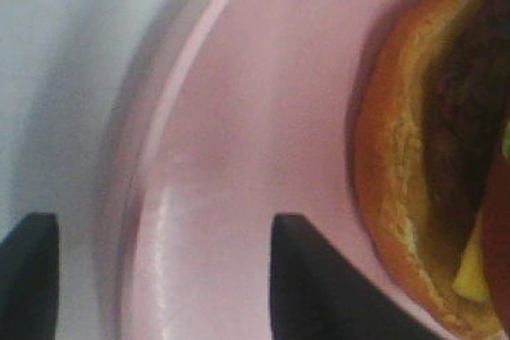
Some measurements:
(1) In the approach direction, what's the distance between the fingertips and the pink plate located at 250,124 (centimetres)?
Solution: Roughly 5.7 cm.
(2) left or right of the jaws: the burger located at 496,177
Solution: That's right.
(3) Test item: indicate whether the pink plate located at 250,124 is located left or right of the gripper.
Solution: right
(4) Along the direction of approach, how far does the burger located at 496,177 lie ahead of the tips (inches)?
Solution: Something like 1.4 in.
